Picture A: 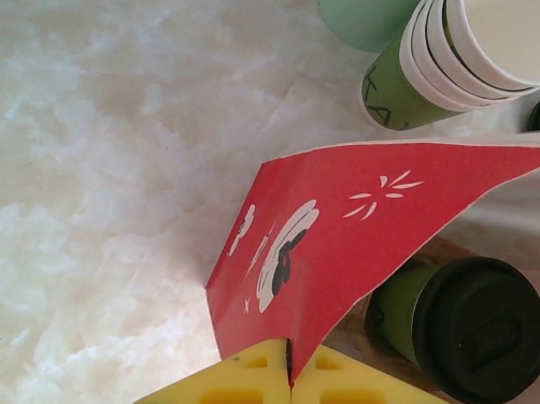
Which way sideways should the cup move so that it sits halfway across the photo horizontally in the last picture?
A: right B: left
B
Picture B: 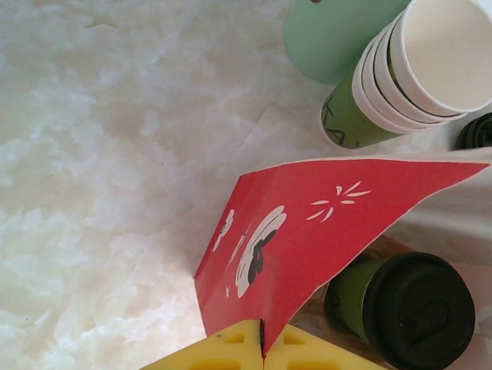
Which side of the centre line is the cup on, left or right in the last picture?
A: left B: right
B
